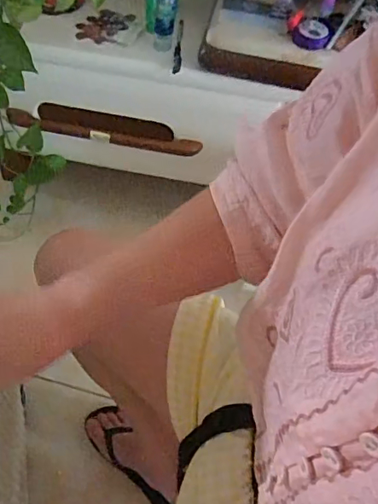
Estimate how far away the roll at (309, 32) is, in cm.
69.7
